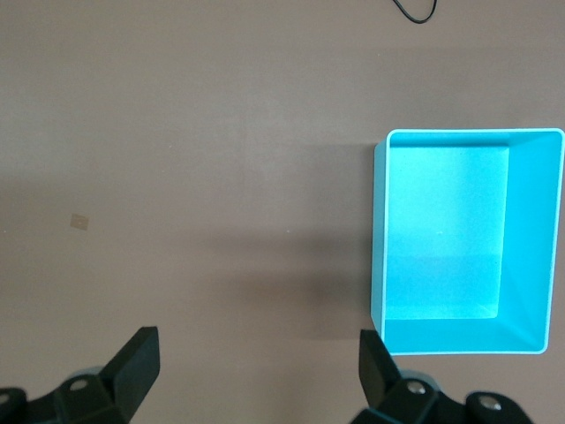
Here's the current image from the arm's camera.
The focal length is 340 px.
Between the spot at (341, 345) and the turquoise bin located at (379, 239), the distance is 0.212 m.
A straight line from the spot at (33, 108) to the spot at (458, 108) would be 0.694 m long.
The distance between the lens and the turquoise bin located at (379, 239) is 0.517 m.
